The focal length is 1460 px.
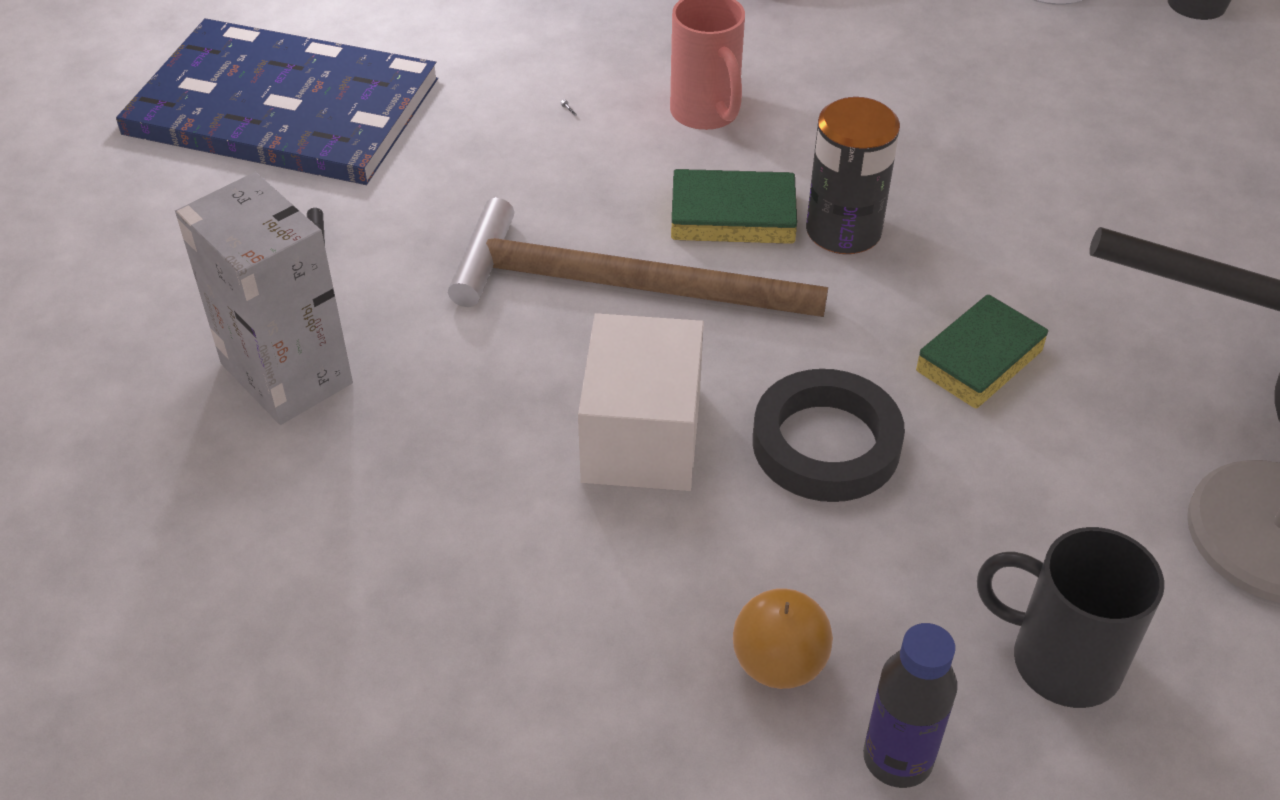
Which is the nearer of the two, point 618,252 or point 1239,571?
point 1239,571

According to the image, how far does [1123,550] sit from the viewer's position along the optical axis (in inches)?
36.83

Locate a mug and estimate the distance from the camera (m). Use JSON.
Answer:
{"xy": [706, 62], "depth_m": 1.316}

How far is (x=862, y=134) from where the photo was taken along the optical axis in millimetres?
1169

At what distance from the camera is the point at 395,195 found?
130.5 cm

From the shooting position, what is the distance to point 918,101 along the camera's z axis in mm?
1402

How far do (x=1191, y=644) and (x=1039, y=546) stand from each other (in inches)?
4.74

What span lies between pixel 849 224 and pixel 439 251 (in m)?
0.35

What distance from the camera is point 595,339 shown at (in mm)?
1077

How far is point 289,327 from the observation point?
1.07m

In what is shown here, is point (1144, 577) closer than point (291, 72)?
Yes

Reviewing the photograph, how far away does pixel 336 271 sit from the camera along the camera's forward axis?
48.73 inches

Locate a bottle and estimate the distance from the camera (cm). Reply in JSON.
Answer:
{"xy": [912, 707], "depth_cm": 85.2}

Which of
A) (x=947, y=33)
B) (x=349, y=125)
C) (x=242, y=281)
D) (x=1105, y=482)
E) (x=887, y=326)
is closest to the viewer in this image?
(x=242, y=281)

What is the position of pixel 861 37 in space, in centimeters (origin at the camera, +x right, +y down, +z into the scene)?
(22.3, -36.5, 147.3)

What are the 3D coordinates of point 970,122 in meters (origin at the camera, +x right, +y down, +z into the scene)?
(0.312, -0.262, 1.380)

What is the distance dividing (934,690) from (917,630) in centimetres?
3.6

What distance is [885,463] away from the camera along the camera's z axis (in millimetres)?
1067

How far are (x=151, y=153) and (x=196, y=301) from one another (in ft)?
0.69
